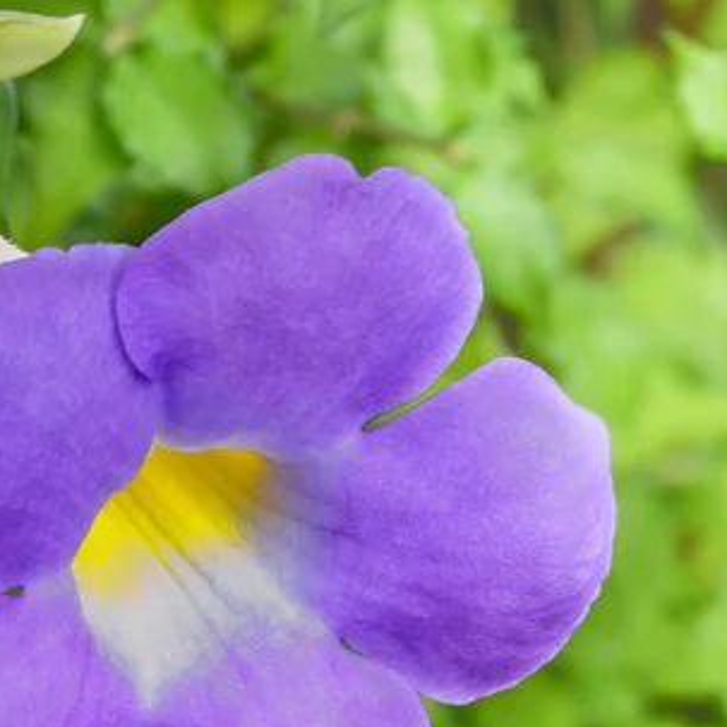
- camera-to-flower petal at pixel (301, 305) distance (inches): 5.3
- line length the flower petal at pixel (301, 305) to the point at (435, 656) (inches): 1.1
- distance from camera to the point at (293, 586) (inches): 6.1
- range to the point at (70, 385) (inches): 5.1
